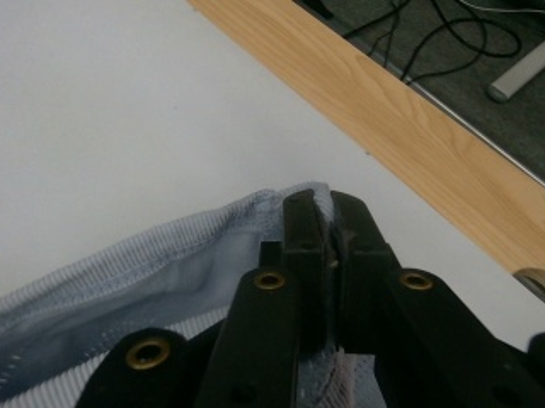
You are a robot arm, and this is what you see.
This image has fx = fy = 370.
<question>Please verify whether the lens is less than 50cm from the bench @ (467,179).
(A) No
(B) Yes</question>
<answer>(B) Yes</answer>
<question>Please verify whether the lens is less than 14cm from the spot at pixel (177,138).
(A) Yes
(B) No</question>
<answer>(B) No</answer>
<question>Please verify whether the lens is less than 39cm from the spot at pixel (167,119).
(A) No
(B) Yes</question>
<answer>(B) Yes</answer>
